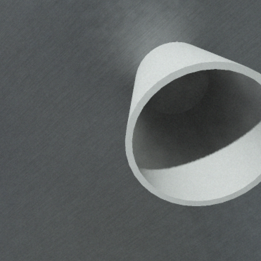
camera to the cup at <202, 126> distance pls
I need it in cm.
About 22 cm.
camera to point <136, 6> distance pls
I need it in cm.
About 22 cm.
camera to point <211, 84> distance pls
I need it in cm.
About 23 cm.
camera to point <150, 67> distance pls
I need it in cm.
About 19 cm.
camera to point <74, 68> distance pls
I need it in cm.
About 23 cm.
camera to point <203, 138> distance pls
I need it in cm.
About 21 cm.
